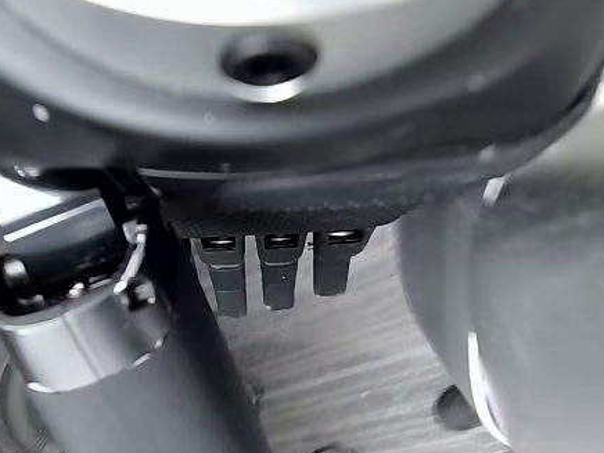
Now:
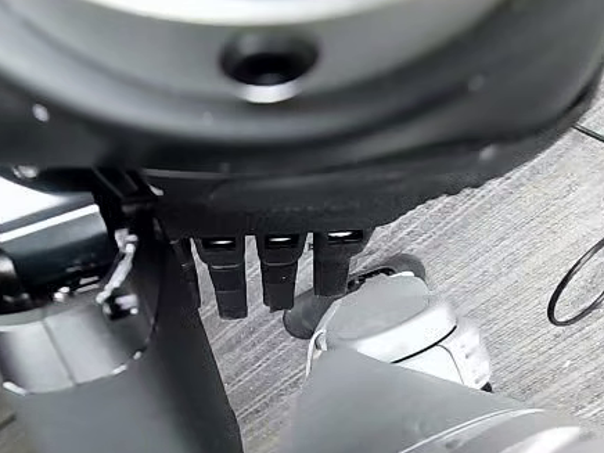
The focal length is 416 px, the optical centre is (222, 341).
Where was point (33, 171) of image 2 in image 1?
on the gripper
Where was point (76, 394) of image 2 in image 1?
moved
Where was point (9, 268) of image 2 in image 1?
on the gripper
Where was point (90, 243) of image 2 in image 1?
on the gripper
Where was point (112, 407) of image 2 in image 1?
moved
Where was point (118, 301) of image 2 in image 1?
moved
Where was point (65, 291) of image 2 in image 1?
moved
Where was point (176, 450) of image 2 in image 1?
moved
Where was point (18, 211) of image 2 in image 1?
on the gripper
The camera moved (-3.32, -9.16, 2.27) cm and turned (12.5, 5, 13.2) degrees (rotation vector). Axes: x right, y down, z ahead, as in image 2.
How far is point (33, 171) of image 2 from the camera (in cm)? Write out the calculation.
In image 1: it moves with the camera, so can't triangulate
Estimated depth ~ 5.7 cm
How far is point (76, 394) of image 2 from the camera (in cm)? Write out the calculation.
In image 1: it moved, so can't triangulate
Estimated depth ~ 6.7 cm
